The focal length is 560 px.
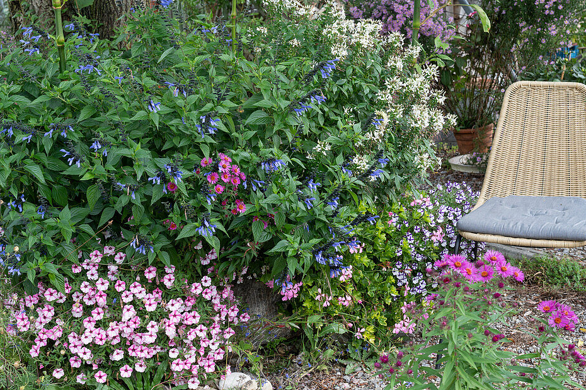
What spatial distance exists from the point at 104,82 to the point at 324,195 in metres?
0.81

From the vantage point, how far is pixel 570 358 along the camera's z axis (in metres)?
1.39

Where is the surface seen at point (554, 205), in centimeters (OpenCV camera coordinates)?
(117, 5, 248)

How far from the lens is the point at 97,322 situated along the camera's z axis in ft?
5.95

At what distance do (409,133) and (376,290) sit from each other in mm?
661

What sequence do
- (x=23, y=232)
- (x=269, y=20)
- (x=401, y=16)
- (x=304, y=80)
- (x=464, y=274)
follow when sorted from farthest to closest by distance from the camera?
1. (x=401, y=16)
2. (x=269, y=20)
3. (x=304, y=80)
4. (x=23, y=232)
5. (x=464, y=274)

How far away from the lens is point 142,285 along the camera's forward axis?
6.14 feet

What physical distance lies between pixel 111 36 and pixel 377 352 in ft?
6.47

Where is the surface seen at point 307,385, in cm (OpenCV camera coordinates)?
(5, 72, 208)

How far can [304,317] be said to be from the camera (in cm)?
213

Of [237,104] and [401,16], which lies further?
[401,16]

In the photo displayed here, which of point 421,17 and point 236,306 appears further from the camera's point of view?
point 421,17

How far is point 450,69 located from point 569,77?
1040 millimetres

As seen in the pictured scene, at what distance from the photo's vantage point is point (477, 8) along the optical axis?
2314 mm

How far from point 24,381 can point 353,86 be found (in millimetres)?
1625

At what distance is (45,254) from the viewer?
69.9 inches

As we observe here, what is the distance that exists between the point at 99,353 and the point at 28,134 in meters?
0.73

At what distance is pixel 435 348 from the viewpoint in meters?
1.35

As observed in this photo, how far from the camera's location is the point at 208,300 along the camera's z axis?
2.03 meters

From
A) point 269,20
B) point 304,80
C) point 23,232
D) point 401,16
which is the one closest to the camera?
point 23,232

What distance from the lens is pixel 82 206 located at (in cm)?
190

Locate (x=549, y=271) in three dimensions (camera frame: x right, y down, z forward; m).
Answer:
(1.40, 0.42, 3.02)

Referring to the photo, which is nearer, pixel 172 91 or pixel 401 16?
pixel 172 91
